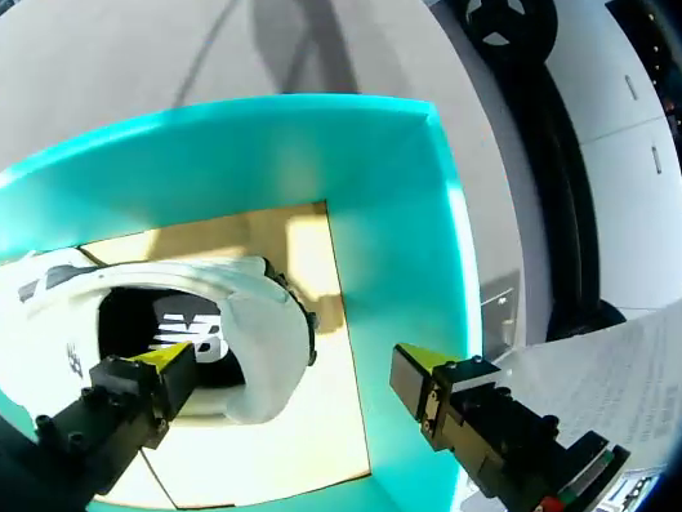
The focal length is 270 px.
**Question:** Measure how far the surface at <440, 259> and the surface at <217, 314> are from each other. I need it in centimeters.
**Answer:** 12.0 centimeters

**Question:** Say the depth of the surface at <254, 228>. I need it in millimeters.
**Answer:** 196 millimeters

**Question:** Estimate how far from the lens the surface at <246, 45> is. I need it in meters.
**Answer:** 0.201 meters

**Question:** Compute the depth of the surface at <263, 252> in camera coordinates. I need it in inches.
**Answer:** 7.8 inches

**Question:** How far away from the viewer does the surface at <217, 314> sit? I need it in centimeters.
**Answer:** 14.1 centimeters

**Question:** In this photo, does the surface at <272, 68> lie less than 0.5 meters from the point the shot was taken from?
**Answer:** Yes

